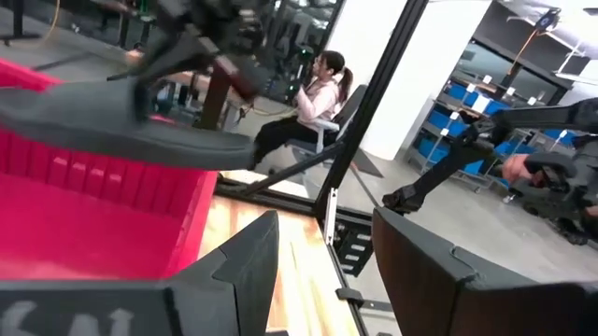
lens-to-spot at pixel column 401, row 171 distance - 513 centimeters
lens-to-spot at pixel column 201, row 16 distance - 30 centimeters
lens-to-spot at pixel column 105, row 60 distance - 397 centimeters
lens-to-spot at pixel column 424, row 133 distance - 537 centimeters
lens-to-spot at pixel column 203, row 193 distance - 43 centimeters
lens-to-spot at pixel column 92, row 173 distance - 59 centimeters
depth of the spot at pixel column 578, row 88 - 505 centimeters
